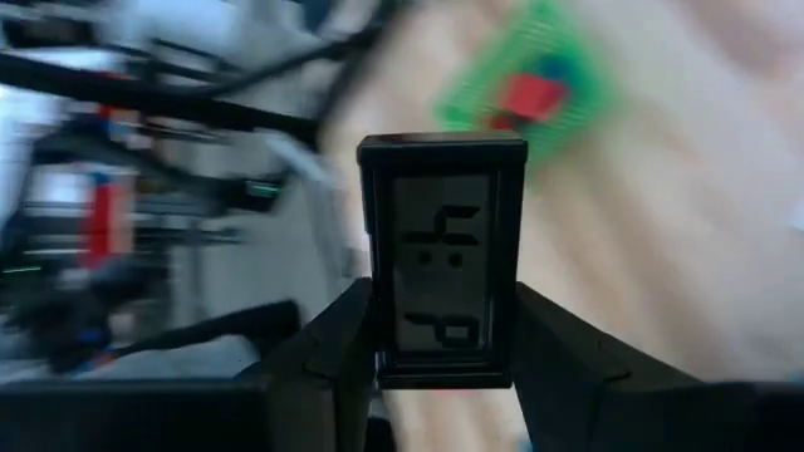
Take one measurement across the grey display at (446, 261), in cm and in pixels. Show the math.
Real size ≈ 3.2 cm
Endpoints: (373, 261), (516, 261)
Size in the image = 516 - 373 = 143 px
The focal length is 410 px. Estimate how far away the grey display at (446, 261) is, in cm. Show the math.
Distance = focal length × real size / size in the image = 410 × 3.2 / 143 = 9.2 cm
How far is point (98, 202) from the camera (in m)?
3.023
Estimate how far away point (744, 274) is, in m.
0.263
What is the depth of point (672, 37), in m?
0.302
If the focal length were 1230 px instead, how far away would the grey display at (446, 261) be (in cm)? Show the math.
Distance = focal length × real size / size in the image = 1230 × 3.2 / 143 = 27.5 cm
